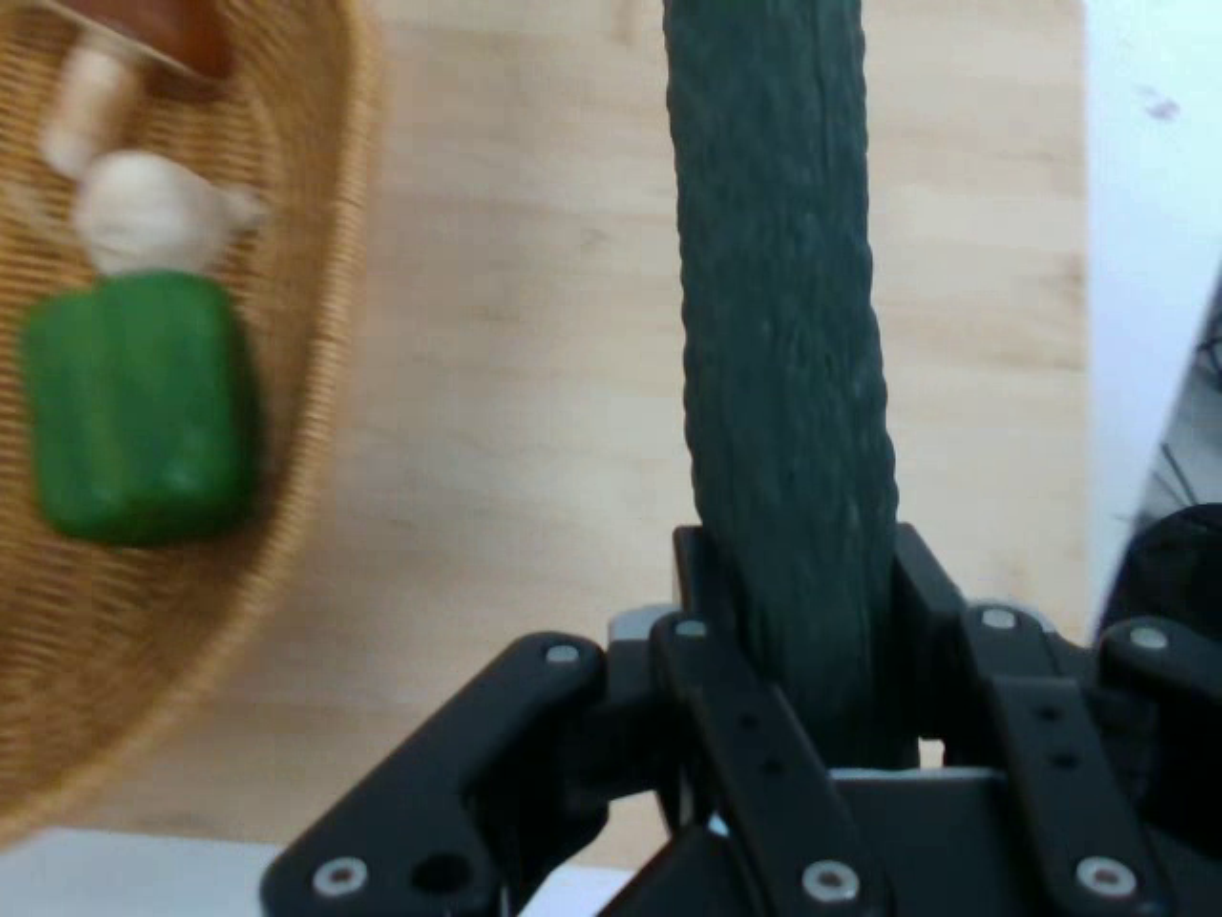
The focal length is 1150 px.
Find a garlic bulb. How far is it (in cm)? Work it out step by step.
Pixel: (144, 209)
Endpoints: (75, 212), (254, 215)
Apparent size = √((254 - 75)² + (215 - 212)²) = 179 px
Actual size ≈ 6.0 cm
Distance from the camera = focal length · actual size / apparent size = 1150 · 6.0 / 179 = 38.5 cm
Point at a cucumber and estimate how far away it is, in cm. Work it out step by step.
Pixel: (783, 365)
Endpoints: (683, 390), (883, 375)
Apparent size = √((883 - 683)² + (390 - 375)²) = 201 px
Actual size ≈ 3.0 cm
Distance from the camera = focal length · actual size / apparent size = 1150 · 3.0 / 201 = 17.2 cm
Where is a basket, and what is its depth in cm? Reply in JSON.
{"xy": [327, 287], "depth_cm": 35.2}
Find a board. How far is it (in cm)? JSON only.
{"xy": [518, 423], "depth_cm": 41.9}
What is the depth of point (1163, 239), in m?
0.458
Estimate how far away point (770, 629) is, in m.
0.168
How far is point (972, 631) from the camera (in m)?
0.145
